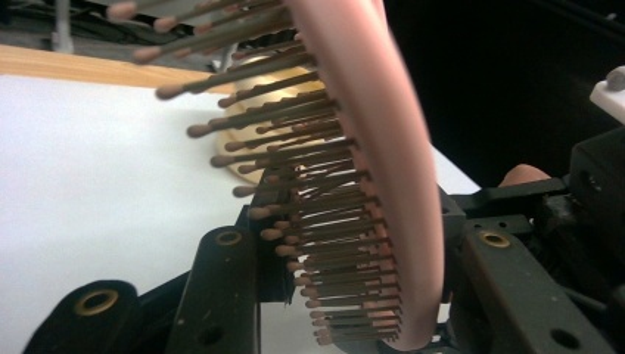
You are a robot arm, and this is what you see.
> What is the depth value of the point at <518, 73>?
Approximately 103.0 cm.
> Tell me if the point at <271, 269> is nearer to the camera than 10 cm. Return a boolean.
True
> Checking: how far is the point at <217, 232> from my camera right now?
Approximately 7.7 cm.
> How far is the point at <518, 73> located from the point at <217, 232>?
Approximately 122.9 cm.
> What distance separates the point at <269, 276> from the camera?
Approximately 8.2 cm.
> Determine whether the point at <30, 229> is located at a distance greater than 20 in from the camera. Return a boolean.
False
